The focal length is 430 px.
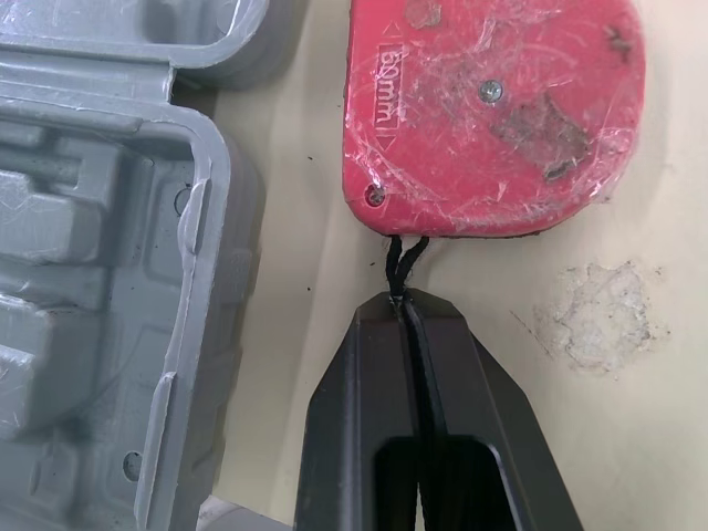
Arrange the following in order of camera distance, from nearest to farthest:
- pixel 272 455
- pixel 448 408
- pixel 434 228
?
pixel 448 408
pixel 434 228
pixel 272 455

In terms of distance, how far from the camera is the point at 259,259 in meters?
0.11

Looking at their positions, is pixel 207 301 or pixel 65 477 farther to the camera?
pixel 65 477

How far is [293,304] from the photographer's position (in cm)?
10.9

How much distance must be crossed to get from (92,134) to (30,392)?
2.47 inches

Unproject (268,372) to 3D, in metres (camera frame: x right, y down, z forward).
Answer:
(-0.022, 0.026, 0.110)

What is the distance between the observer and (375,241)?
0.10 meters

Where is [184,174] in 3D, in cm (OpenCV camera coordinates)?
(-4.2, -2.2, 10.6)

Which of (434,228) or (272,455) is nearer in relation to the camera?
(434,228)

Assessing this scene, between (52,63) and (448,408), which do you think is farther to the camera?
(52,63)

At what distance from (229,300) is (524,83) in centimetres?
7.4

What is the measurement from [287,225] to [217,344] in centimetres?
3.3

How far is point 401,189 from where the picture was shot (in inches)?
3.39

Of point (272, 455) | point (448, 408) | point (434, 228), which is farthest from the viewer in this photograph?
point (272, 455)

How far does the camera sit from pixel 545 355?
0.312 ft

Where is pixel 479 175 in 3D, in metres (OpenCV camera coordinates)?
(0.023, -0.017, 0.083)

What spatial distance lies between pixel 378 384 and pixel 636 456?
64mm

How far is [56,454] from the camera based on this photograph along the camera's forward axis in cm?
11.4

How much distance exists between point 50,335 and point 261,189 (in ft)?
0.20

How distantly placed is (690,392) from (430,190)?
6.7cm

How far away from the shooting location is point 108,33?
9.8 cm

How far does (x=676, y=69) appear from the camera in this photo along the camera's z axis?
8.9 centimetres

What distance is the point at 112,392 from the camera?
0.377ft
